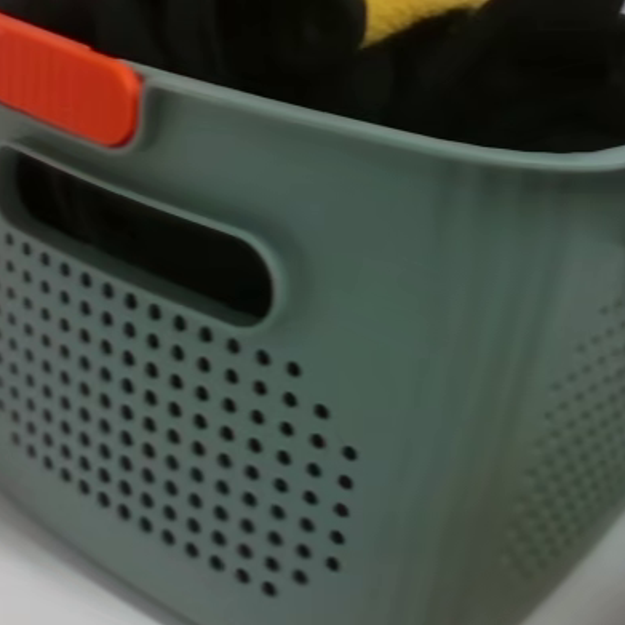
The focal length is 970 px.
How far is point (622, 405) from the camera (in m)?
0.34
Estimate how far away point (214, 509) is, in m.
0.31
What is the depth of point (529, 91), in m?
0.28
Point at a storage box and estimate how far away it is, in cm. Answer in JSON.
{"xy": [339, 425], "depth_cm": 26.6}
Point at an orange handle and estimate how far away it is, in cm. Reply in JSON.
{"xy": [19, 64], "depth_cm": 27.6}
